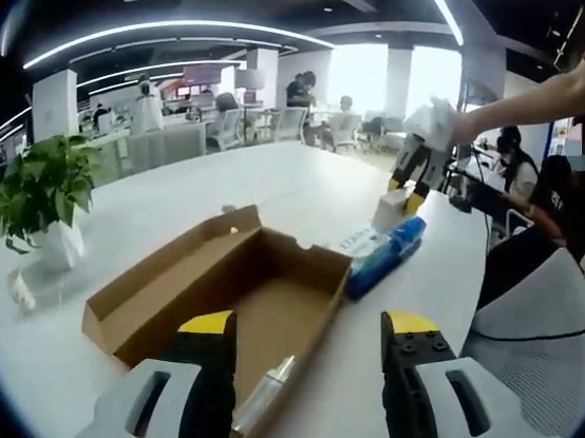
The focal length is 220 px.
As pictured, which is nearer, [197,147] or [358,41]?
[197,147]

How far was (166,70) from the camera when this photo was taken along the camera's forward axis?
4485mm

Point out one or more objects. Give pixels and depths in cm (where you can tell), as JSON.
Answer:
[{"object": "shoe box", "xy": [220, 291], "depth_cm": 29.5}, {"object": "potted plant", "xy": [40, 200]}, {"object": "silver tube", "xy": [263, 396], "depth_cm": 18.0}]

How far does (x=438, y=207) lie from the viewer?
0.644 m

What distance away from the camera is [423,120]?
0.254 metres

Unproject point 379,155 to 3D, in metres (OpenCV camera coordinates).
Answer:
(1.678, -1.233, 3.990)

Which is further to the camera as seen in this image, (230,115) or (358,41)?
(358,41)

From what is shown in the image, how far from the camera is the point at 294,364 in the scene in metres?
0.223

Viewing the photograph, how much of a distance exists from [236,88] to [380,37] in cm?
357.4

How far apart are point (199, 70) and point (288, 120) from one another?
1.629 m

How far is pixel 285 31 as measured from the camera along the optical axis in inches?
146.11

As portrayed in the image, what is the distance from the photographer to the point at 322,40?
4283mm

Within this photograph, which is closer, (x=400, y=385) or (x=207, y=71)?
(x=400, y=385)

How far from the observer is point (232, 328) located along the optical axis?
9.9 centimetres

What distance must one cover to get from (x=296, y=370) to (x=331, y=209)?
44.1cm

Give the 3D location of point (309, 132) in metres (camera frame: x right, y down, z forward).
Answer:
(0.284, -1.461, 3.578)

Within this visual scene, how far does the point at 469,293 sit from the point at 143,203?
893 millimetres

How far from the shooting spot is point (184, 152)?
3.445 ft
